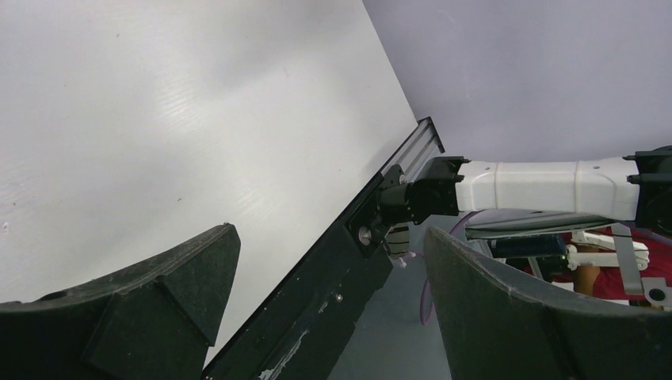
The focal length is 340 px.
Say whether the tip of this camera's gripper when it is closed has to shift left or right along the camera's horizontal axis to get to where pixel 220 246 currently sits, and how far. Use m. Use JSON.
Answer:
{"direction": "left", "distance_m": 0.040}

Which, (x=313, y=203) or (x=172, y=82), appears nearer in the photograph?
(x=172, y=82)

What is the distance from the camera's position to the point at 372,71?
655mm

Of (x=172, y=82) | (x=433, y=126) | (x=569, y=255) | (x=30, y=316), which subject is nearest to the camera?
(x=30, y=316)

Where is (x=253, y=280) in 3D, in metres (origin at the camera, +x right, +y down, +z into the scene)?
(-0.098, 0.097, 0.383)

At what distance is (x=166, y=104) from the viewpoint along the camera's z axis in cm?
34.5

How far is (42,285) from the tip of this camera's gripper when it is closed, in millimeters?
244

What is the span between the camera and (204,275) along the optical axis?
0.113 meters

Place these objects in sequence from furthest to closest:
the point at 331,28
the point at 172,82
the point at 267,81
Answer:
the point at 331,28 → the point at 267,81 → the point at 172,82

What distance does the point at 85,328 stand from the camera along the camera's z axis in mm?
62

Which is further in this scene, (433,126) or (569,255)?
(569,255)

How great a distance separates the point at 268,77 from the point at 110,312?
42.6cm

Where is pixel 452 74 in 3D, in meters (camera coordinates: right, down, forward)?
(0.238, -0.255, 0.727)

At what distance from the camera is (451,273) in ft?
0.362

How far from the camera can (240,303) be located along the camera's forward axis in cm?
36.7

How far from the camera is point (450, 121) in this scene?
2.572 feet

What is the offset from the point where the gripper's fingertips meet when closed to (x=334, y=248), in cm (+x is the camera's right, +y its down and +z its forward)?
(-0.4, 6.0, 33.8)

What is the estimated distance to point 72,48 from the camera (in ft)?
0.956

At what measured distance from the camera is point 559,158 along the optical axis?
0.715 m

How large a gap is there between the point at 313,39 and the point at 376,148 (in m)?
0.209

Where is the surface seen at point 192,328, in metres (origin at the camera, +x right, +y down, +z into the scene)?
(-0.045, 0.042, 0.105)

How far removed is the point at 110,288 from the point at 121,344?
0.046 feet

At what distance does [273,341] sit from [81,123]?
0.941 feet

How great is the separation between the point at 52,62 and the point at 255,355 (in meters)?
0.329

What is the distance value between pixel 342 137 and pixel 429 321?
0.383 meters

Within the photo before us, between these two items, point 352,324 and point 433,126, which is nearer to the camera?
point 352,324

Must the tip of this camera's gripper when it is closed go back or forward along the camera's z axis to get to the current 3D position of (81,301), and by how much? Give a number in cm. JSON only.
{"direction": "back", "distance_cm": 8.2}
